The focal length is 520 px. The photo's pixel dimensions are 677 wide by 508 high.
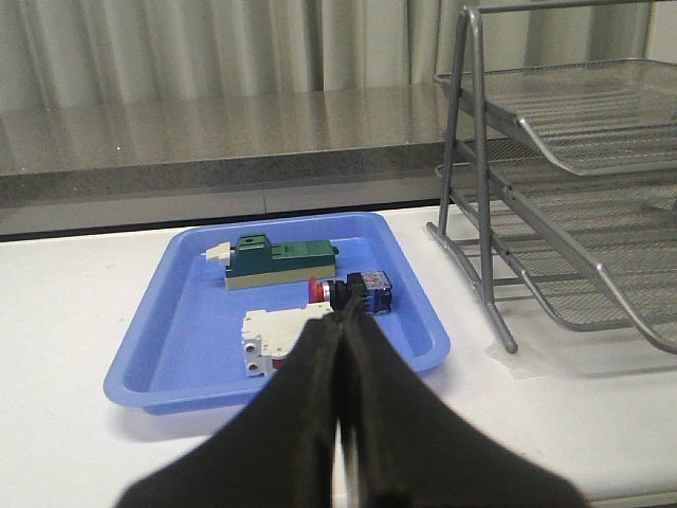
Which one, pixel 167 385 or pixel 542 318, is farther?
pixel 542 318

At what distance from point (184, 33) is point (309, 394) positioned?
3.918ft

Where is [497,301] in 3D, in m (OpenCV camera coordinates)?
(0.154, 0.069, 0.505)

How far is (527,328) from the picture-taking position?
46.0cm

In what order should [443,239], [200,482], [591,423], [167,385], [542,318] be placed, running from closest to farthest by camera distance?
[200,482] → [591,423] → [167,385] → [542,318] → [443,239]

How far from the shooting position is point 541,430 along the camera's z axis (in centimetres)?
35.2

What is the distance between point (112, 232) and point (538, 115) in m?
0.575

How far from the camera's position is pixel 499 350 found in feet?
1.425

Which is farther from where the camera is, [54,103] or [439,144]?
[54,103]

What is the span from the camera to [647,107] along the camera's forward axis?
521 millimetres

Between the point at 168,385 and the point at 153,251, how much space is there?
28.7 cm

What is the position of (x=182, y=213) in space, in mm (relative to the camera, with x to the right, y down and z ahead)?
(-222, -24, 736)

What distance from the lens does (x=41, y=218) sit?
72.3cm

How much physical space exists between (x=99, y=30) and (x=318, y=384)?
1290 millimetres

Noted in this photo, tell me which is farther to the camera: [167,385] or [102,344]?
[102,344]

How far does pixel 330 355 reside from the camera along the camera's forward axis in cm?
10.1

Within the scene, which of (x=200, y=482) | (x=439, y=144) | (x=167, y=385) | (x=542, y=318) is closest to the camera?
(x=200, y=482)

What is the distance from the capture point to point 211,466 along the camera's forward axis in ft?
0.215

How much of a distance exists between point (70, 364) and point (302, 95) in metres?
0.839

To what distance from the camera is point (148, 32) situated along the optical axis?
1188 millimetres

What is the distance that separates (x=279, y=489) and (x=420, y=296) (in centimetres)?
41.0

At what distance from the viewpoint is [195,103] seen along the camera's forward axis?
3.804 ft

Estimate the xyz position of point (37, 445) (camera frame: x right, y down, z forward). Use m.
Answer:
(-0.214, 0.152, 0.371)
